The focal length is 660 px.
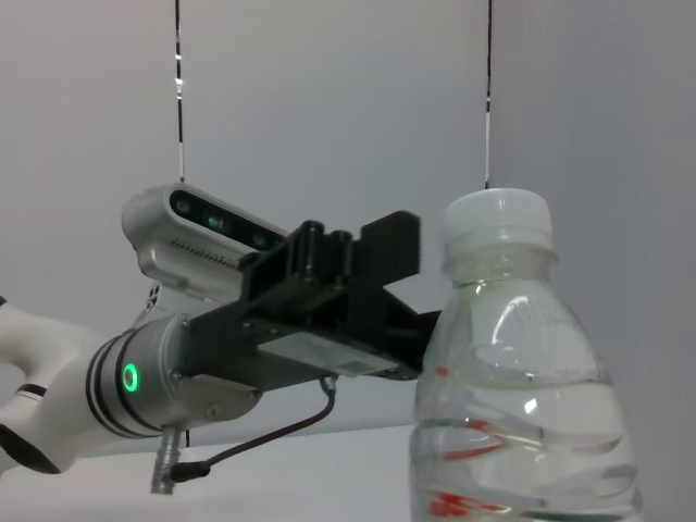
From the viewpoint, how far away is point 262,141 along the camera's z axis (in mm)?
793

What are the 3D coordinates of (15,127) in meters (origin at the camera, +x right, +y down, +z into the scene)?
(-0.368, -0.146, 0.722)

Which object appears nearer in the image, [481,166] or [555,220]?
[555,220]

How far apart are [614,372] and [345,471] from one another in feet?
0.997

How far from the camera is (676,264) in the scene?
569 millimetres

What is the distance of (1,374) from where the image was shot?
0.738 m

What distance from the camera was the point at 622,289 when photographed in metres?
0.634

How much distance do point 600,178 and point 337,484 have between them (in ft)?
1.352

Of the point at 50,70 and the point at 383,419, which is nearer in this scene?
the point at 50,70

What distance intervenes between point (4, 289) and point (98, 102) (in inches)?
9.10

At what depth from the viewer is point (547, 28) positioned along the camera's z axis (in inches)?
29.11

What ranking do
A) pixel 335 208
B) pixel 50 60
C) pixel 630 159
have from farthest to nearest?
pixel 335 208
pixel 50 60
pixel 630 159

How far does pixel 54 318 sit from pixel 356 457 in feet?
1.242

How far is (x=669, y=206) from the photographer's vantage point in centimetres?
57.5

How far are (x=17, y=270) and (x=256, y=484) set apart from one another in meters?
0.353

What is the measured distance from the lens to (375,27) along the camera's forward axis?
32.14 inches

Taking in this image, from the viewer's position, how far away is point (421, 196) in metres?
0.856

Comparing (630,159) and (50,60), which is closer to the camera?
(630,159)

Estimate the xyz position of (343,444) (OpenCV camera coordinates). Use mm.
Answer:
(-15, 224, 815)

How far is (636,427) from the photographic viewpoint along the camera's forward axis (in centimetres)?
62.2

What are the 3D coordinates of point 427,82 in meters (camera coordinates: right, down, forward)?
(0.093, -0.230, 0.842)

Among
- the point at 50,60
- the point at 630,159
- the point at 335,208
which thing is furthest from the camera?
the point at 335,208

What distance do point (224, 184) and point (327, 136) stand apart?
140 mm
